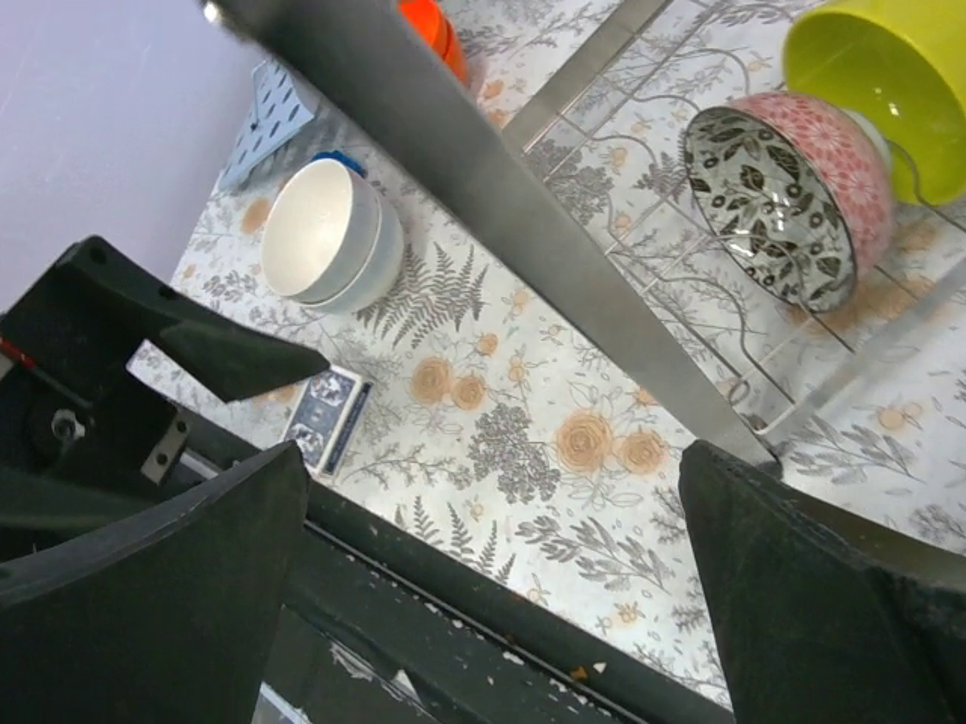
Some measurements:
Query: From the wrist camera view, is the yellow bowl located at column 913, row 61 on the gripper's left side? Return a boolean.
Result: False
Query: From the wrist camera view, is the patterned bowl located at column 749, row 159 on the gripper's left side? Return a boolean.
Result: False
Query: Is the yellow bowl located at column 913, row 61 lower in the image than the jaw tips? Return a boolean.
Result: False
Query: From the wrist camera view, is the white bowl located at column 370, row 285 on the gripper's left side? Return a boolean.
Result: True
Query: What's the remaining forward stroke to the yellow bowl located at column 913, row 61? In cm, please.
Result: 21 cm
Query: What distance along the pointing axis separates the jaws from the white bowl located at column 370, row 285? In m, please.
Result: 0.31 m
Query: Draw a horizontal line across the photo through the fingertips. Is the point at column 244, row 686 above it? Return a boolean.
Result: False
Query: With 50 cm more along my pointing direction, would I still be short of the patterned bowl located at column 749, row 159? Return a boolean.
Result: False
